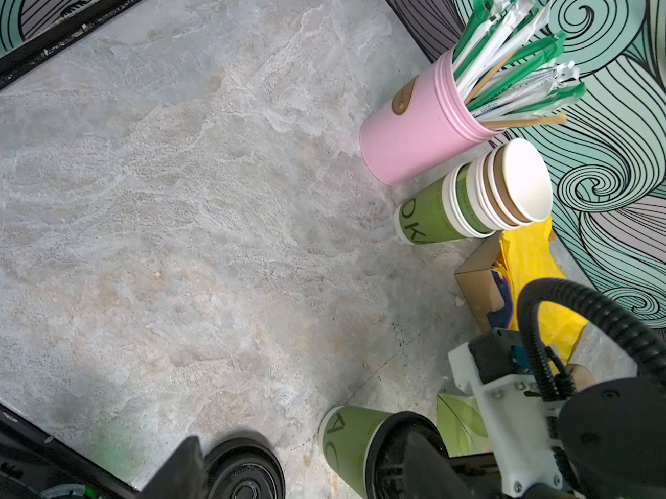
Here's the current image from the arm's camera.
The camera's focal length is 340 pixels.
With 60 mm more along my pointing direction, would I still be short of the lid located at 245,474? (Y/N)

Y

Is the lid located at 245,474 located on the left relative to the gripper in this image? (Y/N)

Y

